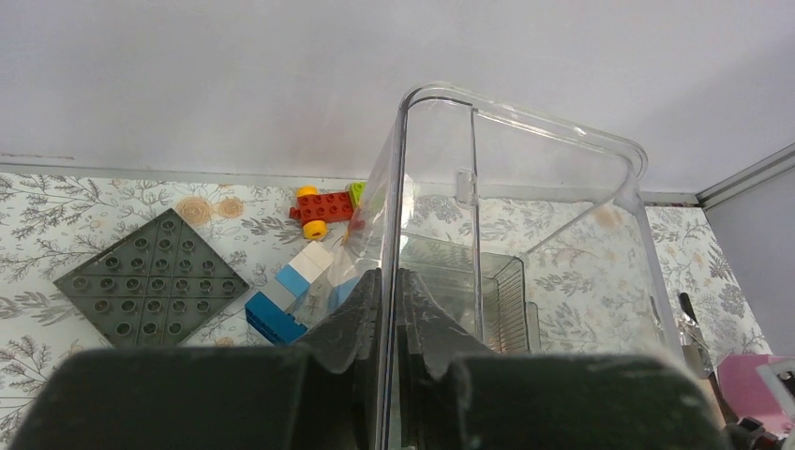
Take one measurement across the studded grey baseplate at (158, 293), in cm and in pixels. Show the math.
True size ≈ 12.5 cm
Edge pixels: (118, 242), (189, 334)
Size in pixels = sqrt((189 - 118)^2 + (334 - 242)^2) = 116 px
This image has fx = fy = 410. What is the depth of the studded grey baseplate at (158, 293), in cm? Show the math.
Distance = focal length * true size / size in pixels = 410 * 12.5 / 116 = 44.2 cm
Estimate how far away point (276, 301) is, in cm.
39.2
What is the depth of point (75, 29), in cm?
30.9
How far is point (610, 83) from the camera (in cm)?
45.1
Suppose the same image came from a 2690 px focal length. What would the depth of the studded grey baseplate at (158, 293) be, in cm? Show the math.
Distance = focal length * true size / size in pixels = 2690 * 12.5 / 116 = 289.9 cm
